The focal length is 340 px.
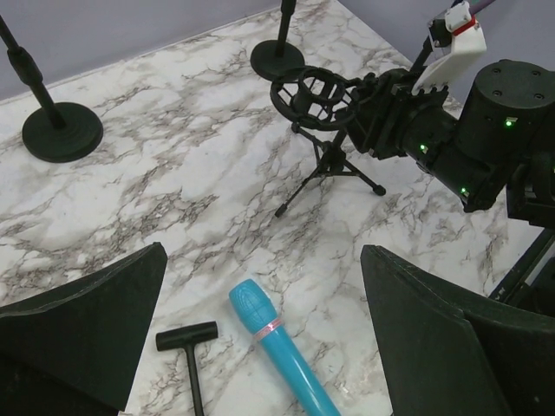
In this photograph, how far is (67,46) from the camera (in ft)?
1.780

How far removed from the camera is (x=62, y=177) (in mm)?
491

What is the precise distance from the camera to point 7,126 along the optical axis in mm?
514

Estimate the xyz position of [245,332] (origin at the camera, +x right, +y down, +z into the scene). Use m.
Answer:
(-0.044, 0.155, 0.436)

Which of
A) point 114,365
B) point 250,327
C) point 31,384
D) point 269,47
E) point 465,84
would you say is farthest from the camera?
point 465,84

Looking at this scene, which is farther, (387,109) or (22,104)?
(22,104)

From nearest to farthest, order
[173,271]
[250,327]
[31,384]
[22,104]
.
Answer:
[31,384], [250,327], [173,271], [22,104]

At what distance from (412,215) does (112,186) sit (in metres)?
0.475

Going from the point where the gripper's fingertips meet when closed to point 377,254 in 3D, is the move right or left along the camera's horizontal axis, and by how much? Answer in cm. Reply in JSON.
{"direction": "right", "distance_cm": 4.4}

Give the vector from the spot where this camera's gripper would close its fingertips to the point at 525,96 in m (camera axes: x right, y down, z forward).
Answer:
(0.185, -0.103, 0.096)

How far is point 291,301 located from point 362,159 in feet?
0.939

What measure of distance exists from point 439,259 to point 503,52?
0.440 meters

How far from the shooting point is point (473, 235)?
0.568 m

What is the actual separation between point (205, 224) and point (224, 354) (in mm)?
181

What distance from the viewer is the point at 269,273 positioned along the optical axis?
0.478 m

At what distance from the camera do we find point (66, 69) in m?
0.570

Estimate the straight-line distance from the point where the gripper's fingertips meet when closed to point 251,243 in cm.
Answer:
34.7

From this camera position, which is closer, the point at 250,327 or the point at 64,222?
the point at 250,327

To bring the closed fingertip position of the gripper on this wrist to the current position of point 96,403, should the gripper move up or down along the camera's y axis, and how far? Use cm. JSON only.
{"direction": "down", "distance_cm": 3.5}

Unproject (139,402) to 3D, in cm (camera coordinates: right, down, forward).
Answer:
(-16.0, 21.7, 38.3)

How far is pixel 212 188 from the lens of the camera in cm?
52.5

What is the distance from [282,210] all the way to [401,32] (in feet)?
1.859

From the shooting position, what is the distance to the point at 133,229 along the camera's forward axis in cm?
47.4

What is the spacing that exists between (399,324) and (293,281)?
1.243 feet

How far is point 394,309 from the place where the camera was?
109 millimetres

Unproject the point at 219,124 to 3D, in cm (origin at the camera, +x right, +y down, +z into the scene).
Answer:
(-10.3, -15.1, 58.5)

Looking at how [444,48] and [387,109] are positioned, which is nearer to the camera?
[444,48]
